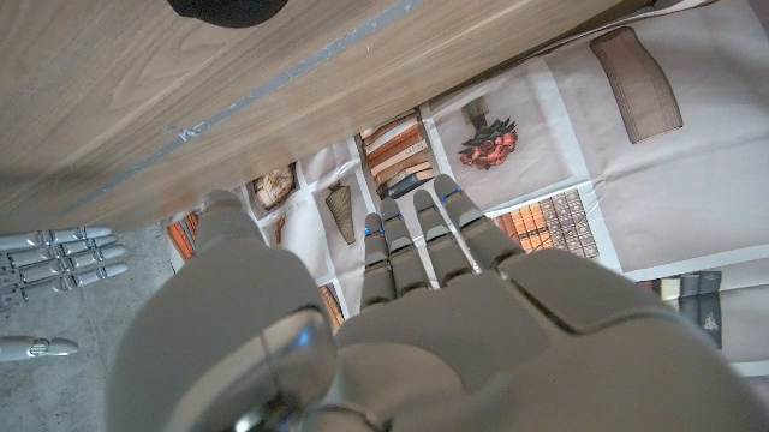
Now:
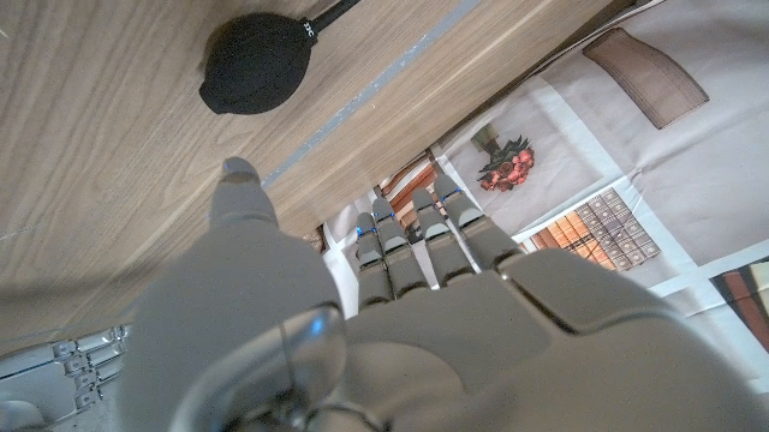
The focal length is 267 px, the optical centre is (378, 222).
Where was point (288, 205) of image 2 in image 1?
[260, 135]
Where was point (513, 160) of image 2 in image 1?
[496, 140]
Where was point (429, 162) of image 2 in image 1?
[415, 122]
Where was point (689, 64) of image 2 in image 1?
[678, 85]
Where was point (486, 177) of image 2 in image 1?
[467, 151]
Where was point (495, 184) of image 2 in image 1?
[474, 160]
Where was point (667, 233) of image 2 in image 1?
[608, 239]
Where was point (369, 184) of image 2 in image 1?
[350, 131]
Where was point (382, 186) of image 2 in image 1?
[363, 136]
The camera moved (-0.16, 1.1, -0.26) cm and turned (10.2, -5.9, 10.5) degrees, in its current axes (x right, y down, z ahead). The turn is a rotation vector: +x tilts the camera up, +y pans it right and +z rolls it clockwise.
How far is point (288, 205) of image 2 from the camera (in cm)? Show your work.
Match in image 1: (260, 135)
Lens distortion: small
With the camera's turn undone = (260, 135) rotated by (-10.2, 5.9, -10.5) degrees = (286, 206)
Parallax in x = 286 − 288 = -2 px, too small to triangulate
Estimated depth ≈ 49.3 cm
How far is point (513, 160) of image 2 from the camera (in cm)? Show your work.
Match in image 1: (496, 140)
Lens distortion: small
With the camera's turn undone = (496, 140) rotated by (-10.2, 5.9, -10.5) degrees = (511, 165)
Parallax in y = 165 − 160 = 5 px, too small to triangulate
Estimated depth ≈ 45.6 cm
